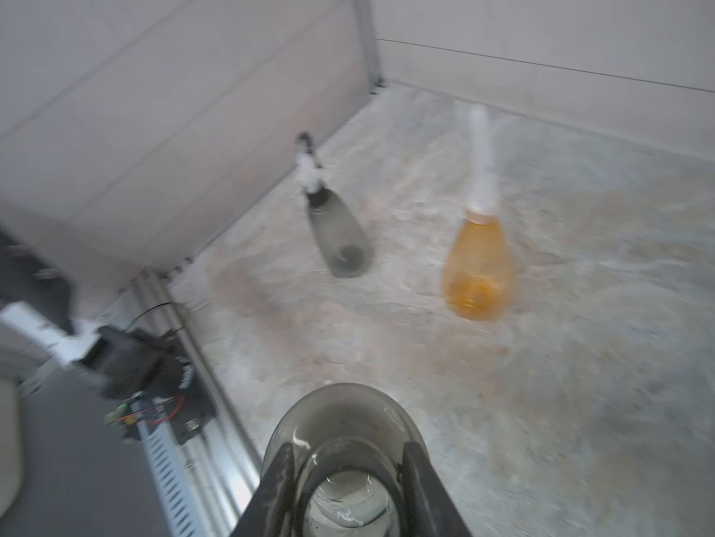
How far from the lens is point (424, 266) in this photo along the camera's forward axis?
1.603 feet

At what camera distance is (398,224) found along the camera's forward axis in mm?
550

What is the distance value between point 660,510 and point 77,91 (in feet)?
2.948

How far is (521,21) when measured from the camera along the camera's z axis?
512 millimetres

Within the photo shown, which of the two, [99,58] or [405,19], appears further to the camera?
[405,19]

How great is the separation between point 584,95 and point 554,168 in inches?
4.46

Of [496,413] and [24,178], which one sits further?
[24,178]

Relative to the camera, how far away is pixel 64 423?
0.508 m

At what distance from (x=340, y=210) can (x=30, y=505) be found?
65.7 cm

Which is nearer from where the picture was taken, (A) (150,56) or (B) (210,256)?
(A) (150,56)

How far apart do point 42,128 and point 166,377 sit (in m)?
0.420

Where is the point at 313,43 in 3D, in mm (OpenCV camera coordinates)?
(-102, -473, 704)

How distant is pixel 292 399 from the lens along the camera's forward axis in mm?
429

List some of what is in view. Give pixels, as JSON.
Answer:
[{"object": "grey bottle", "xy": [340, 414]}]

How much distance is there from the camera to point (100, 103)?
507 millimetres

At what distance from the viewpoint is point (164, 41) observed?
0.530m

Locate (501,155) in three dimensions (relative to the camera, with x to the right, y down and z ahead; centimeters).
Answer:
(26.1, -19.0, 56.9)

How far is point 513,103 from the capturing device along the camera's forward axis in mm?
608
